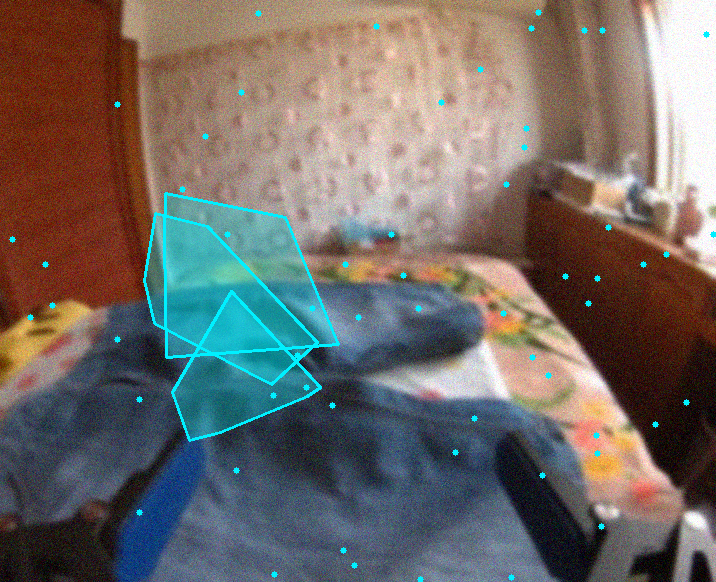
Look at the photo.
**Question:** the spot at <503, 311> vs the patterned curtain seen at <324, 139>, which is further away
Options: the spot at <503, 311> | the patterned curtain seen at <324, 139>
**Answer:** the patterned curtain seen at <324, 139>

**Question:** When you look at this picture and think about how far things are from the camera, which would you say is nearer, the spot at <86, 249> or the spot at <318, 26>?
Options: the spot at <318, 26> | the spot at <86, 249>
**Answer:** the spot at <86, 249>

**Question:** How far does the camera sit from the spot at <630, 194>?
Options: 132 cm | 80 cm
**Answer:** 132 cm

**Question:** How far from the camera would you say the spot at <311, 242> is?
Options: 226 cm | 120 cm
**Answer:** 226 cm

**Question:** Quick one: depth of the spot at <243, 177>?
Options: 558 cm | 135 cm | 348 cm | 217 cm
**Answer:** 217 cm

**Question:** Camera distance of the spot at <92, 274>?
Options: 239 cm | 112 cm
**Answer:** 112 cm

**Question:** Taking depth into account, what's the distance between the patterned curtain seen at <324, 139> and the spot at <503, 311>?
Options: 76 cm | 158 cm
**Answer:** 158 cm

